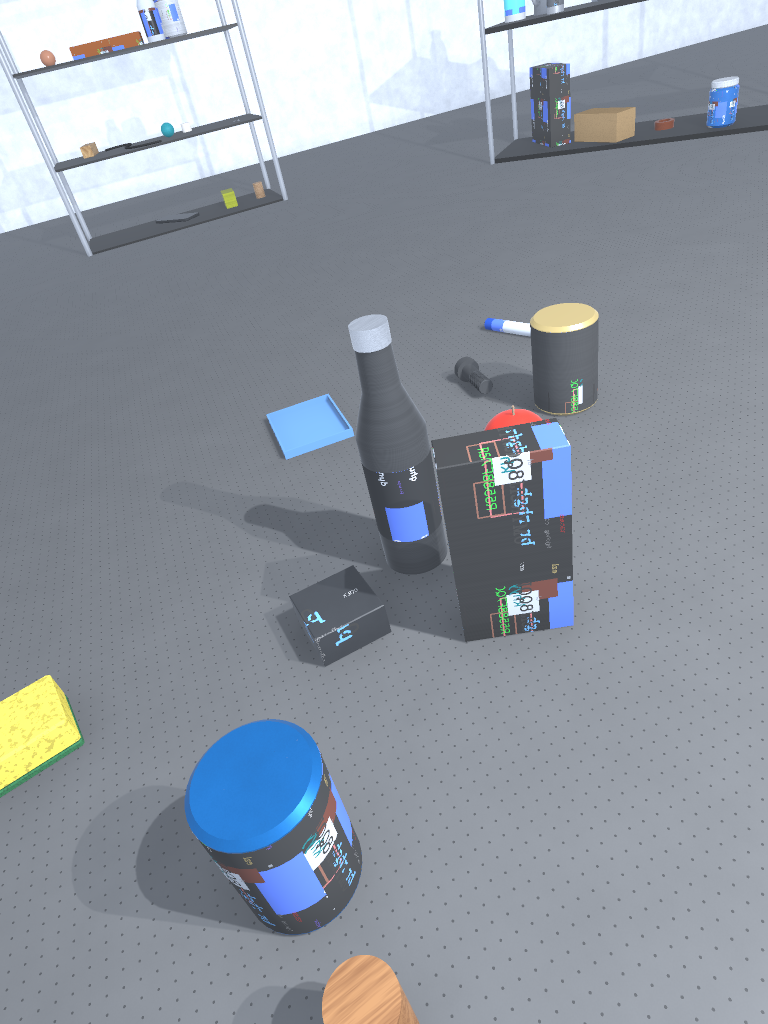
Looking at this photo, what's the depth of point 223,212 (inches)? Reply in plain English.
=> I'd say 83.2 inches.
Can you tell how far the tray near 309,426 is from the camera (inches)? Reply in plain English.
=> I'd estimate 33.5 inches.
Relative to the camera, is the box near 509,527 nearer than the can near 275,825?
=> no
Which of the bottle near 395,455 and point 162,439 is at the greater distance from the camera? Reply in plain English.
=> Looks like point 162,439.
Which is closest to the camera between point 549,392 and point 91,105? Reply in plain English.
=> Point 549,392 is in front.
